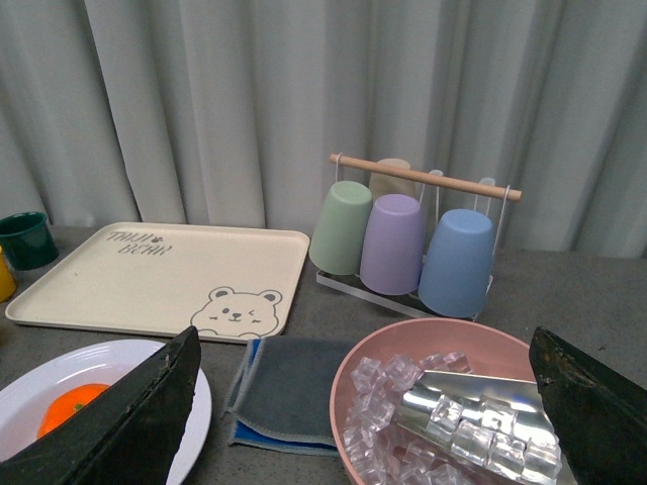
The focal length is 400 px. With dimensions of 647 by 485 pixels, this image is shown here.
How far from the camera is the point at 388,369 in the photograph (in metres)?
0.356

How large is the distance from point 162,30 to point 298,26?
0.204 m

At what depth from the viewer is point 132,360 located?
1.450ft

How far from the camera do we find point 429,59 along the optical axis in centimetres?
55.3

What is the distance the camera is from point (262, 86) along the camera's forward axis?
610mm

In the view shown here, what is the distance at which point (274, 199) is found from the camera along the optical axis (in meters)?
0.713

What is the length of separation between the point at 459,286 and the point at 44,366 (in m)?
0.450

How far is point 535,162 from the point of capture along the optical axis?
0.659 metres

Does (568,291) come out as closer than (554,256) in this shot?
Yes

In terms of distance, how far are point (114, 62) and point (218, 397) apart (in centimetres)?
48.0

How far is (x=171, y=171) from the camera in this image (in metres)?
0.684

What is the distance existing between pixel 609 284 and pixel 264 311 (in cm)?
51.4

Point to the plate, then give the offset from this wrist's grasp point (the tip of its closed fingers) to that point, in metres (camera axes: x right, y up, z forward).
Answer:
(40,388), offset (-0.296, -0.121, 0.305)

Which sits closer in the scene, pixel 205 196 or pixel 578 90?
pixel 578 90

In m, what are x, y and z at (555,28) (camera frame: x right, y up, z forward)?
(0.324, 0.306, 0.557)

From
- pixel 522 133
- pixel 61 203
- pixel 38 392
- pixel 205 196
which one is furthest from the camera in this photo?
pixel 61 203

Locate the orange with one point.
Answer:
(74, 403)

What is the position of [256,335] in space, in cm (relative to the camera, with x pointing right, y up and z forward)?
(-8.5, -11.1, 50.6)

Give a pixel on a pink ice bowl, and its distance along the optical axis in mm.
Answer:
(412, 336), 382 mm

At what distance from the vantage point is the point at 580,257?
0.671 meters

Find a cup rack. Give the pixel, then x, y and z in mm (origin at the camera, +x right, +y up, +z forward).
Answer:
(437, 180), at (146, 87, 519)
